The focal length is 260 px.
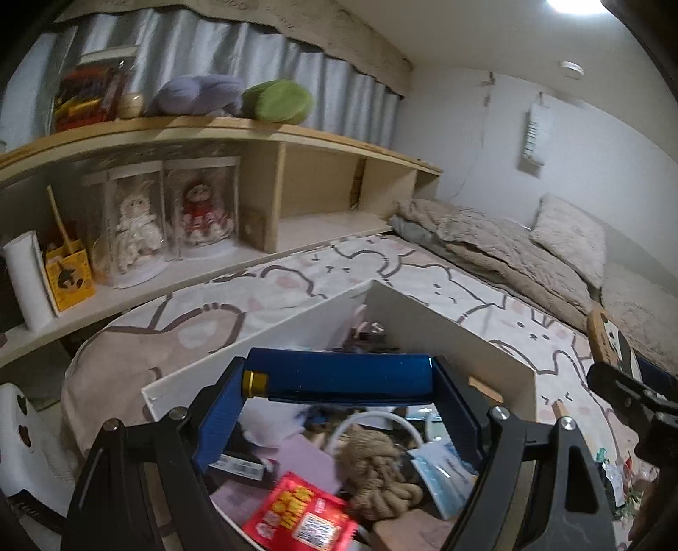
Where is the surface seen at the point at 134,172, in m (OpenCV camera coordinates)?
(-0.340, -0.200, 0.307)

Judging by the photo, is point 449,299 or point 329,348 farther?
point 449,299

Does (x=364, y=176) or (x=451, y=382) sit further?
(x=364, y=176)

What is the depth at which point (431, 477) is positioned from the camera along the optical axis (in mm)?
146

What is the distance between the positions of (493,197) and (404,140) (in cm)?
58.3

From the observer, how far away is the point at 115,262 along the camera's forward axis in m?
0.341

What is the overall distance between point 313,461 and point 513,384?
0.866 feet

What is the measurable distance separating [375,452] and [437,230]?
85.9 cm

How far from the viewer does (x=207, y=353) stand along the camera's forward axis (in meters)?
0.304

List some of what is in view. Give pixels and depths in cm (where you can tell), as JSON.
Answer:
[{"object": "blue-white pouch", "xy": [445, 471], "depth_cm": 15.1}, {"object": "white appliance", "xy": [21, 445]}, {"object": "open white box", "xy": [445, 326], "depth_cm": 31.3}, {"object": "red packet", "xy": [301, 513], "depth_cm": 12.6}, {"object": "wooden shelf", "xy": [263, 132], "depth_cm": 40.3}, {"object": "shiny blue tube", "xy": [352, 373], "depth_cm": 10.1}]

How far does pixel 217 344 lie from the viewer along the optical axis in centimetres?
32.3

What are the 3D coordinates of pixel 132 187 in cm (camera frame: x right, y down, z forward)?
(-37.4, -18.9, 34.1)

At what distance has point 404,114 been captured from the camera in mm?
1194

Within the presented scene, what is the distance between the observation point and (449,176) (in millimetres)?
1178

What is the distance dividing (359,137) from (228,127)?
2.875ft

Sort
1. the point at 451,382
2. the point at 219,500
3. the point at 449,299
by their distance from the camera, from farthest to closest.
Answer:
the point at 449,299
the point at 219,500
the point at 451,382

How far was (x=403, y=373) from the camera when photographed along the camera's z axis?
0.099 m

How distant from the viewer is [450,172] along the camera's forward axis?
1167 mm
